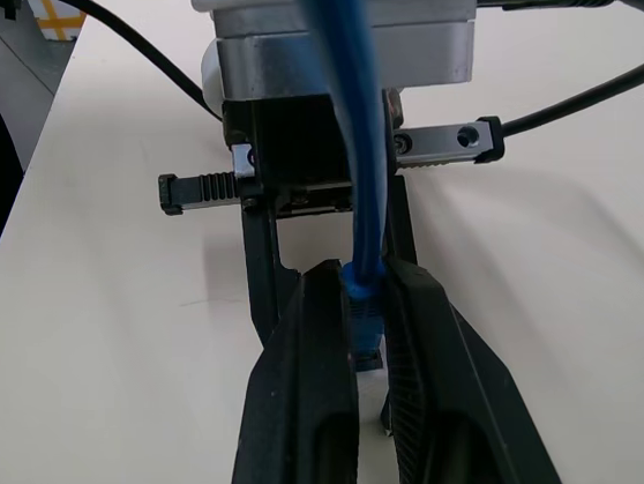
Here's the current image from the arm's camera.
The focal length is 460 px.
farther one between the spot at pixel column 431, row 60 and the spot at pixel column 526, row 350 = the spot at pixel column 526, row 350
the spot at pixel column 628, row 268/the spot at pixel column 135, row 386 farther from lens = the spot at pixel column 628, row 268
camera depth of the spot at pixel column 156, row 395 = 0.158 m
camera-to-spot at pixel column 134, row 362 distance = 0.165 m
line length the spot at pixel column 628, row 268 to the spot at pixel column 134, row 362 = 0.203 m
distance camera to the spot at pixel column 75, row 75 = 0.271 m
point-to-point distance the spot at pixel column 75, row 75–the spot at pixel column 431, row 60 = 0.260 m
